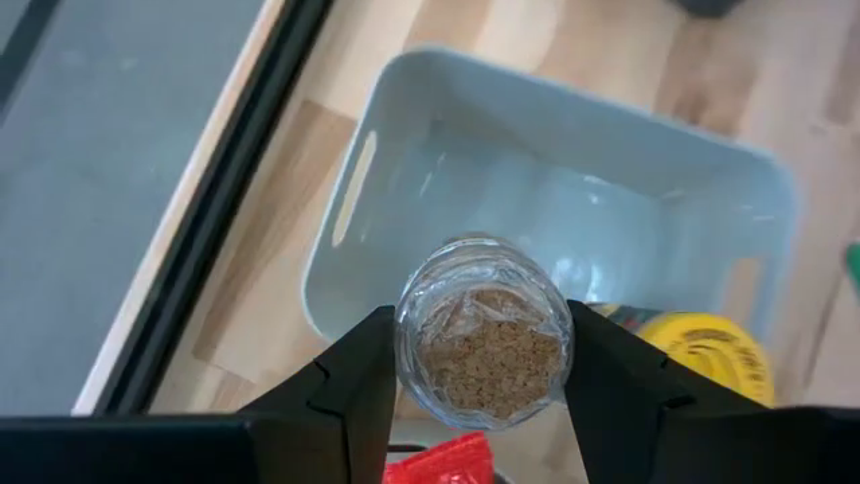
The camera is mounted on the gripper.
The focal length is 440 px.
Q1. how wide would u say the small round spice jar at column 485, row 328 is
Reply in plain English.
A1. Width-wise, the small round spice jar at column 485, row 328 comes in at 4.0 centimeters.

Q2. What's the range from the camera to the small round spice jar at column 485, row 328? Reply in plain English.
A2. The range from the camera to the small round spice jar at column 485, row 328 is 8.7 centimeters.

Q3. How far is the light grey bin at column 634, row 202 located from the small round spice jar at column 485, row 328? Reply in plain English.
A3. The distance from the light grey bin at column 634, row 202 to the small round spice jar at column 485, row 328 is 21.6 centimeters.

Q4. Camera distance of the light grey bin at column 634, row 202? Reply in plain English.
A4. Seen from the camera, the light grey bin at column 634, row 202 lies at a depth of 26.6 centimeters.

